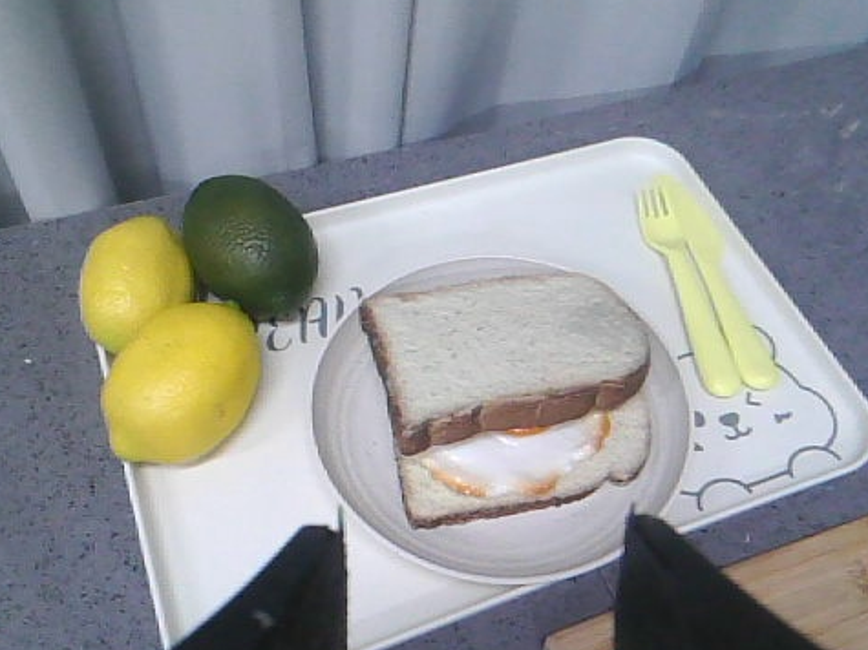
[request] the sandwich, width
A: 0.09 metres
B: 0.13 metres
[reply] B
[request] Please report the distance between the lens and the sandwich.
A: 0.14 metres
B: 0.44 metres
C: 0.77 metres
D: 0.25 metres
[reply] B
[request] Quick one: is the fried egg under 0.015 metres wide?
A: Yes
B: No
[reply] B
